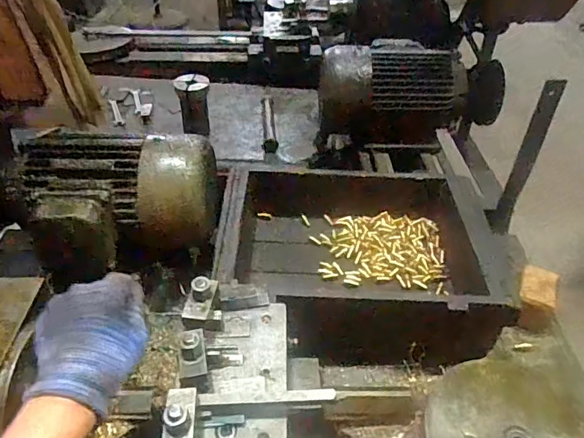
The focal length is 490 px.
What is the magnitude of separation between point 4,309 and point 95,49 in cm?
104.2

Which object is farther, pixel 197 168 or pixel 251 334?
pixel 197 168

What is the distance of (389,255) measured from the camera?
835 millimetres

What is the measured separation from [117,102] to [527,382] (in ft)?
3.17

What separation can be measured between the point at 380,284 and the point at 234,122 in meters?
0.48

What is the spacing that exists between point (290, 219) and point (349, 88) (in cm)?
27.2

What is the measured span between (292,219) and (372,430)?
44.8 cm

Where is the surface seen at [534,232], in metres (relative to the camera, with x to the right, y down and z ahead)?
(1.062, 0.061, 2.137)

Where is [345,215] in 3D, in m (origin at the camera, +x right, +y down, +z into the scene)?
(0.103, -0.006, 0.932)

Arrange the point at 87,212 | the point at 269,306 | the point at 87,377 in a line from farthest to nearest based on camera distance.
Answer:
the point at 87,212 → the point at 269,306 → the point at 87,377

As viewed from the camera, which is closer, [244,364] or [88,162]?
[244,364]

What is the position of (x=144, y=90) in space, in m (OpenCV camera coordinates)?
(-0.343, -0.298, 1.128)

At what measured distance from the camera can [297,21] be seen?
1.16m

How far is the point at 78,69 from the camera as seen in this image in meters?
0.77

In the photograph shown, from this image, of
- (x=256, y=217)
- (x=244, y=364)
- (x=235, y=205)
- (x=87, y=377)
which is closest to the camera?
(x=87, y=377)

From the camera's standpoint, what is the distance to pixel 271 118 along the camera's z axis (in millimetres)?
1014

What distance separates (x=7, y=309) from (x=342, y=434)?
0.37 meters

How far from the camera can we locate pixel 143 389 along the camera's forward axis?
1.788ft

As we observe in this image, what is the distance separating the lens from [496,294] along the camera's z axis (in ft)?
2.18

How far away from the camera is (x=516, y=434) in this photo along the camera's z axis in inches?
20.10

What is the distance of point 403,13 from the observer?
1184 mm

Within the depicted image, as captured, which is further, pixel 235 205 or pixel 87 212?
pixel 235 205

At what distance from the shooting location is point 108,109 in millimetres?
1071
